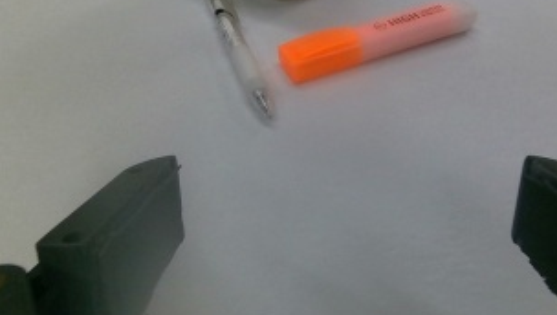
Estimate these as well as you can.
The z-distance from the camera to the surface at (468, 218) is 14.8 cm.
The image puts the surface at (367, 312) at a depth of 13.0 cm.
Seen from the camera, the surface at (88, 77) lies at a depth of 22.4 cm.
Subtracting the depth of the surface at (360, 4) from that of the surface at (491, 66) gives -5.0 cm.
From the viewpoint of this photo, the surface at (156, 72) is 22.3 cm away.
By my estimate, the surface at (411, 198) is 15.6 cm from the camera.
